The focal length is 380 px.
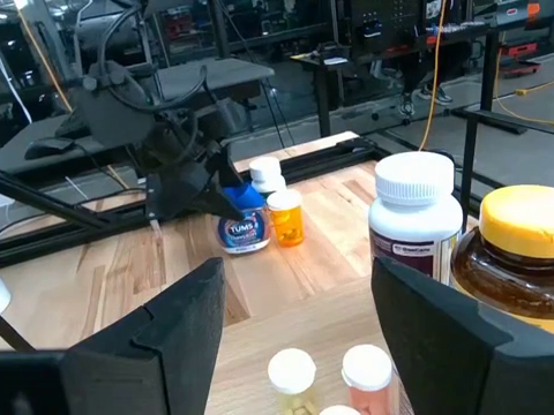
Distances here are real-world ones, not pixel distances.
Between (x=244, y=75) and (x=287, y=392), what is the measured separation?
0.903 meters

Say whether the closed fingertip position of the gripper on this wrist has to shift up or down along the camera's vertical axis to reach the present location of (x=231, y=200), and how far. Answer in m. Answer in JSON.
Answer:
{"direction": "up", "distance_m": 0.028}

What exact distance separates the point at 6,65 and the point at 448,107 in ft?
12.367

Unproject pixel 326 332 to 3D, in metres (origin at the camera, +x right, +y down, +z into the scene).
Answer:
(0.040, 0.103, 0.305)

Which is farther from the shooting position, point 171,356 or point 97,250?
point 97,250

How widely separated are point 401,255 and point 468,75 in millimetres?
4065

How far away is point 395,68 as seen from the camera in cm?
309.9

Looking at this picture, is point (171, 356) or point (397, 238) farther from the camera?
point (397, 238)

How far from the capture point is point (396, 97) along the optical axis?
3.586 m

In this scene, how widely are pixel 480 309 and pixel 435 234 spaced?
18.2 centimetres

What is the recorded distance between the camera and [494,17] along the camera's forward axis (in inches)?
95.70

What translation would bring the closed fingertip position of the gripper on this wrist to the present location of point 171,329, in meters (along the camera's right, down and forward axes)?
(-0.026, 0.002, -0.046)

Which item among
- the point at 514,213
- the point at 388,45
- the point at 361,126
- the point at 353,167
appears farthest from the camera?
the point at 361,126

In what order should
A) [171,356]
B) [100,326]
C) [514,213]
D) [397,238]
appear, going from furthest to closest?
[100,326] > [397,238] > [514,213] > [171,356]

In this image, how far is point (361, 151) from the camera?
27.84 inches

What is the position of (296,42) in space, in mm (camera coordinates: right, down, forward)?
(173, -1525, 3438)

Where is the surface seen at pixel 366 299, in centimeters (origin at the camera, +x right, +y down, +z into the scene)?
(7.9, 8.1, 33.0)

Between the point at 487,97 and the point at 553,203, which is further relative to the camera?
the point at 487,97

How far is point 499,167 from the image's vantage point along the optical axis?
2299 millimetres

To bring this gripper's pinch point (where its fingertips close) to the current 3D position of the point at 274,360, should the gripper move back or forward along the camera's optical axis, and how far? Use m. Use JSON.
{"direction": "forward", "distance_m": 0.104}

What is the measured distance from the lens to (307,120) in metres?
3.642

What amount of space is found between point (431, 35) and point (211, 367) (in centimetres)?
257.8

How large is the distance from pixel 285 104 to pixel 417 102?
1.187m

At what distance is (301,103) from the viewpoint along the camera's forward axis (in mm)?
3583

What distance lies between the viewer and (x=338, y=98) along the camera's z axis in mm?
3527

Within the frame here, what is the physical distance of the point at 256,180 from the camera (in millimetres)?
517

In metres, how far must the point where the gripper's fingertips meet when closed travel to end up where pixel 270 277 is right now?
0.342
